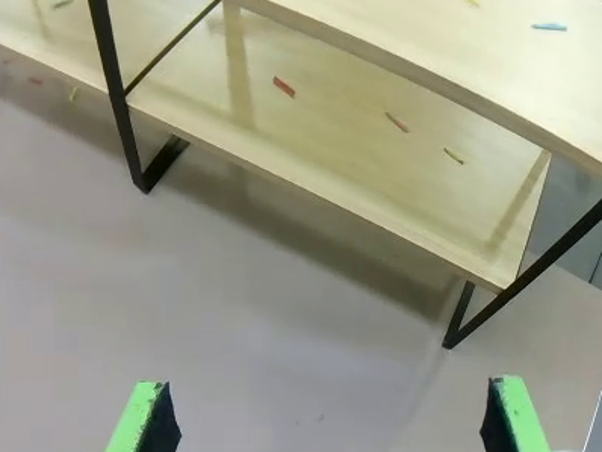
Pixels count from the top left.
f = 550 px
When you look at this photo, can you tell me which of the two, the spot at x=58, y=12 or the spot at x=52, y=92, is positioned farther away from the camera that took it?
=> spot at x=52, y=92
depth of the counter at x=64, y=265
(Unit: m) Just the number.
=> 0.583
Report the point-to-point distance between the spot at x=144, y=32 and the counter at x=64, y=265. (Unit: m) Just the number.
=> 0.273
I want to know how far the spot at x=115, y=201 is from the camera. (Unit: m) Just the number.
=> 0.627
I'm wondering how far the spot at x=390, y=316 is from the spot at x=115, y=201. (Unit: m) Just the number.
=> 0.347
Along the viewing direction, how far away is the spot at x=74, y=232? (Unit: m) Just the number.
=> 0.603
